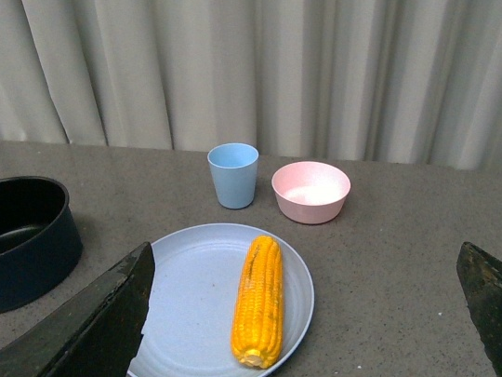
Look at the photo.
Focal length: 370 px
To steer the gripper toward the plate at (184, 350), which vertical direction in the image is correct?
down
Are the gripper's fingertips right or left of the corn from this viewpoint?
right
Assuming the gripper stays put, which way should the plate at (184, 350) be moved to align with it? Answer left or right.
right
